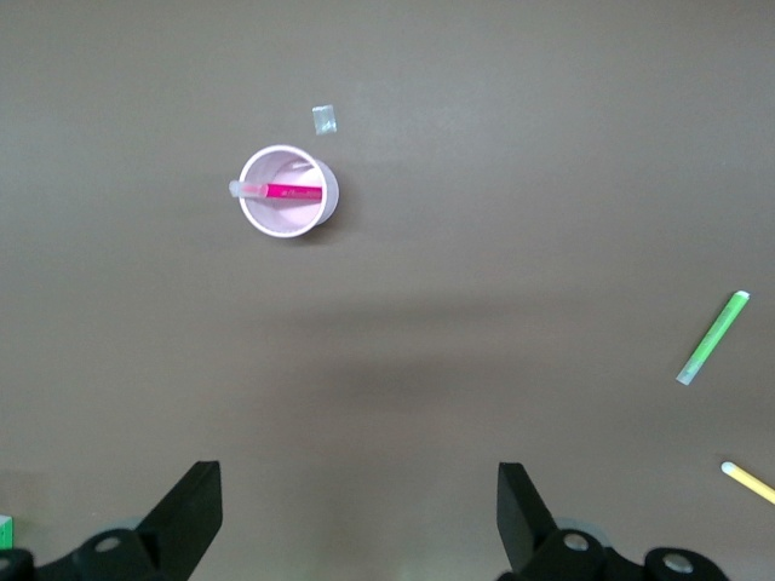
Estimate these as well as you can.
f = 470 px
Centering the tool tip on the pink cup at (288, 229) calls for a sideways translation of 10 centimetres to the left.
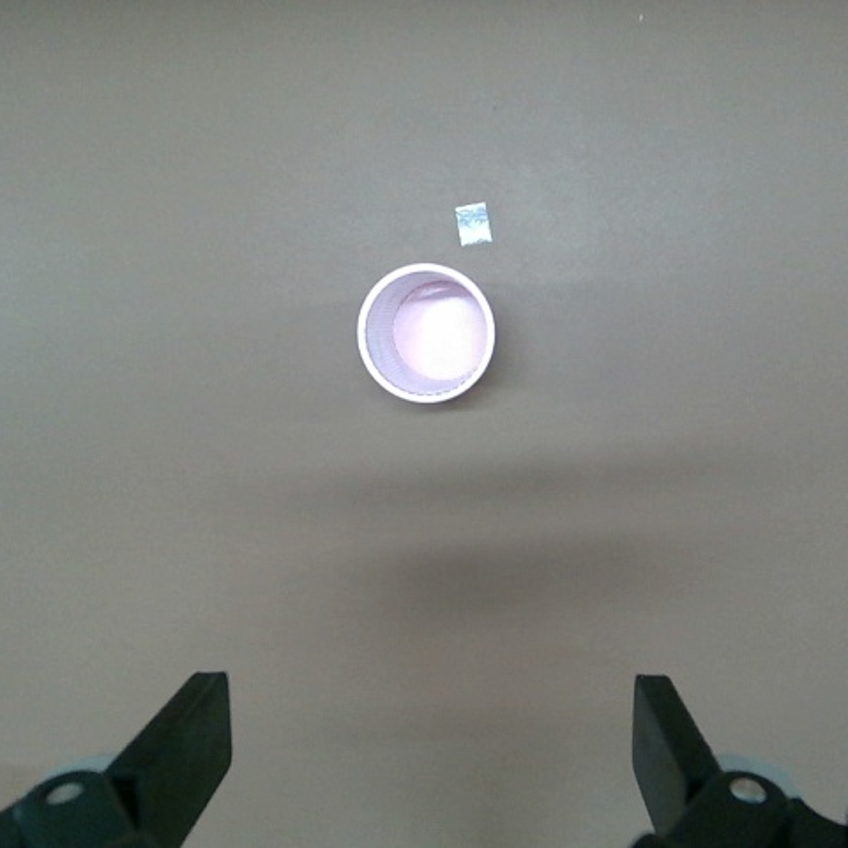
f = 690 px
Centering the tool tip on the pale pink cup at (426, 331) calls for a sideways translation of 3 centimetres to the left.
